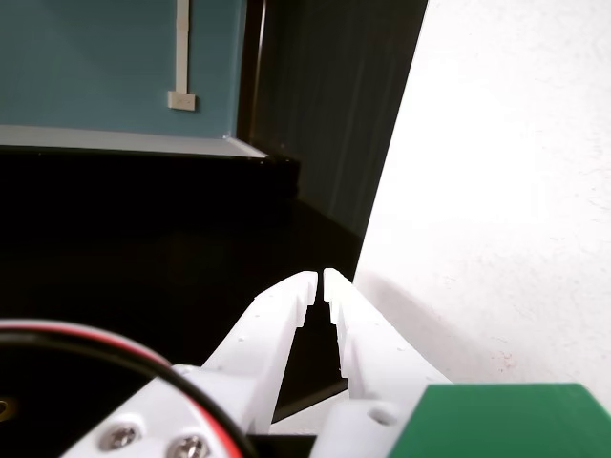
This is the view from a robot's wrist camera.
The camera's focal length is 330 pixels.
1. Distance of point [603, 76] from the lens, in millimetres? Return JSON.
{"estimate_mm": 109}
